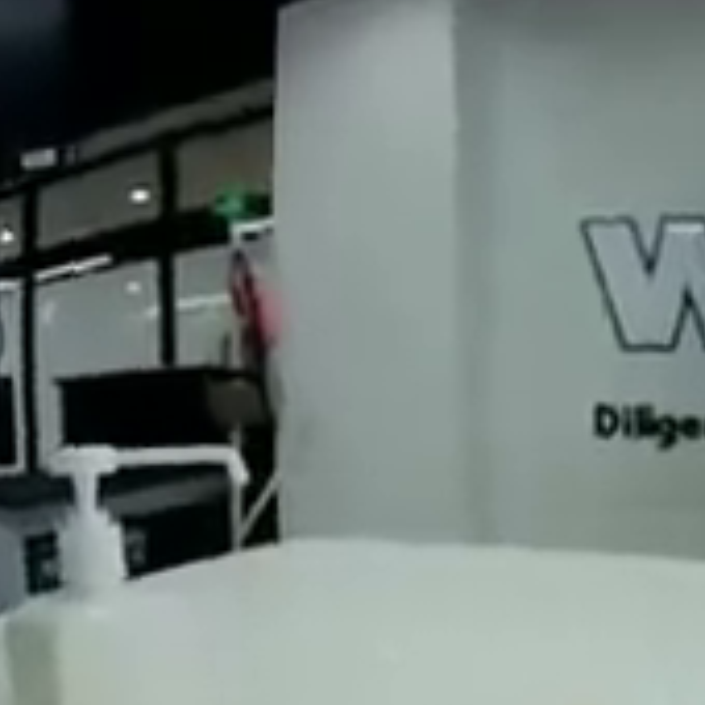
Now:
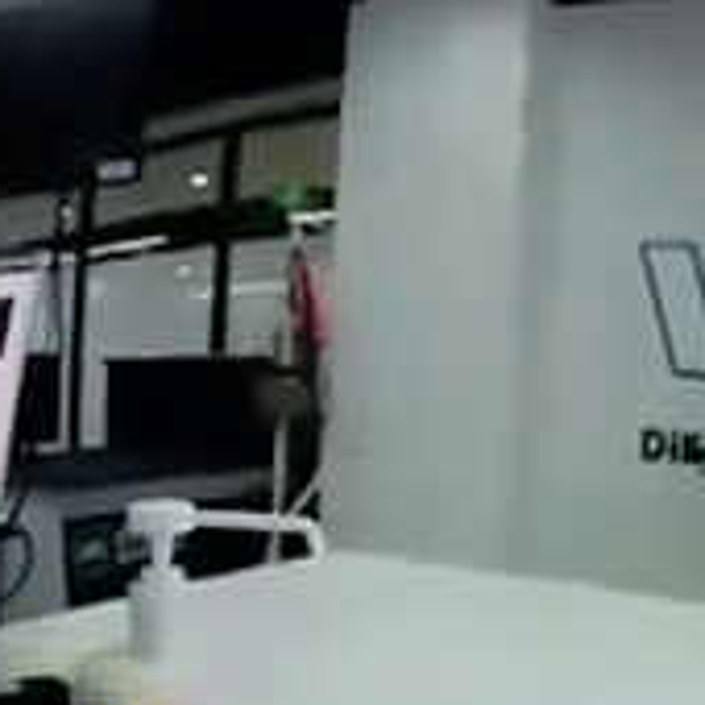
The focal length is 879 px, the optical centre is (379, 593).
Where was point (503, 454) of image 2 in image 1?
[457, 440]
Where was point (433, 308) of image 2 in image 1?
[377, 301]
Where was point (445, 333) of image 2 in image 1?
[391, 325]
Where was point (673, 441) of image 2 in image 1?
[626, 416]
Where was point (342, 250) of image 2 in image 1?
[282, 250]
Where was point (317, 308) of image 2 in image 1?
[262, 309]
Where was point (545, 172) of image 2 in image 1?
[480, 158]
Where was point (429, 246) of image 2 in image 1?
[369, 240]
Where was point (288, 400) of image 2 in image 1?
[239, 404]
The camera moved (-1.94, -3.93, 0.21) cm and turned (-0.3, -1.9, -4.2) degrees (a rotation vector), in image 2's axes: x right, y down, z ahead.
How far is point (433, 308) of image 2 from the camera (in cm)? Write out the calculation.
Match in image 1: (377, 301)
Lens distortion: too large to triangulate
Depth ≈ 300.9 cm
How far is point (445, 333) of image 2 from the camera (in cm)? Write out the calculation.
Match in image 1: (391, 325)
Lens distortion: too large to triangulate
Depth ≈ 300.5 cm
